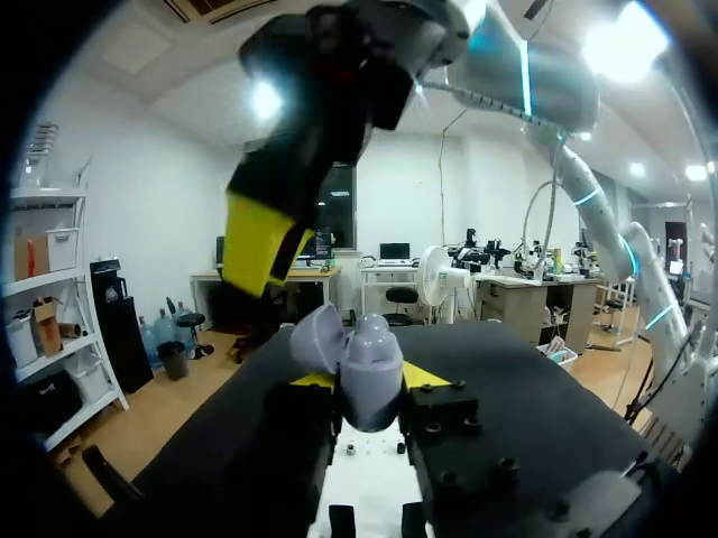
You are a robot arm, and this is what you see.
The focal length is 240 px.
The vector from the case seen at column 361, row 363 to the point at column 269, row 219 has a length of 6.3 cm.
Looking through the camera, the case seen at column 361, row 363 is about 8.5 cm away.
The distance from the camera to the point at column 487, row 139 minus the distance to the point at column 431, row 283 comes out to 130.9 cm.
The vector from the point at column 534, row 297 to the point at column 174, row 287 has a length of 323.3 cm.
The point at column 534, row 297 sits 130.7 cm from the camera.
The point at column 174, row 287 is more remote from the camera than the point at column 269, row 219 by 179.5 cm.
In this image, the depth of the point at column 445, row 410 is roughly 6.6 cm.
The estimated depth of the point at column 246, row 202 from the camera is 7.4 cm.
